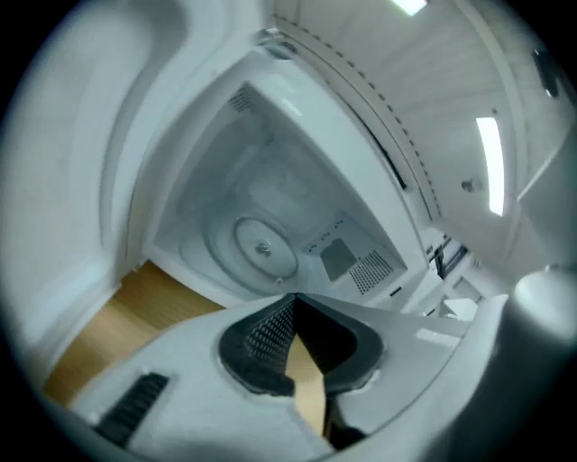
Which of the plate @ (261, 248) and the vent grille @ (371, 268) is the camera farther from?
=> I'd go with the plate.
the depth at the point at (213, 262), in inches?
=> It's roughly 6.5 inches from the lens.
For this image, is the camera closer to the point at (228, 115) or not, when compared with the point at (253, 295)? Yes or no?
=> yes
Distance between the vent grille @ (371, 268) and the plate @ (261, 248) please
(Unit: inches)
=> Looks like 8.5 inches.
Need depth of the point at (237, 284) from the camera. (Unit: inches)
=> The point at (237, 284) sits about 6.6 inches away.
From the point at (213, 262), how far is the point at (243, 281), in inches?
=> The distance is about 2.0 inches.
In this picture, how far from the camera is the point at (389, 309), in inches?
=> Depth: 6.9 inches.
